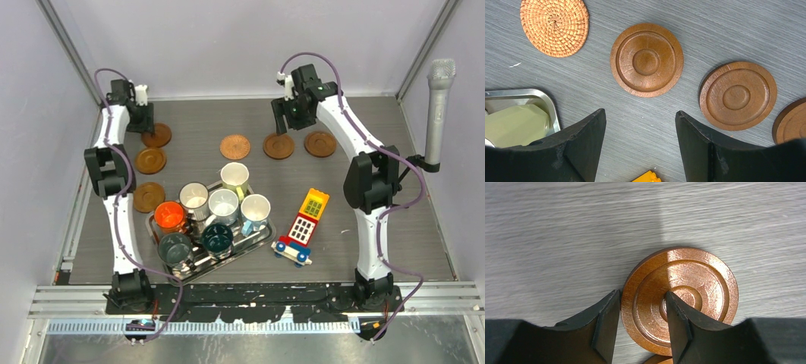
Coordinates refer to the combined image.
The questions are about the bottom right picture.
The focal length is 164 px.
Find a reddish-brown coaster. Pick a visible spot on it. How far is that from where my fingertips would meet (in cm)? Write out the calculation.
Where the fingertips would meet: pixel (642, 293), depth ≈ 14.9 cm
Reddish-brown coaster: pixel (697, 280), depth ≈ 14.3 cm
Forward = object depth - fingertip depth = 14.3 - 14.9 = -0.6 cm
Right of the fingertips ≈ 4.8 cm
Down from the fingertips ≈ -1.2 cm
Straight-line distance = sqrt(forward^2 + right^2 + down^2) = sqrt((-0.6)^2 + 4.8^2 + (-1.2)^2) = 5.0 cm
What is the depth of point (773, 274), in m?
0.16
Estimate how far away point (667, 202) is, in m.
0.13
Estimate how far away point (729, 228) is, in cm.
14.1
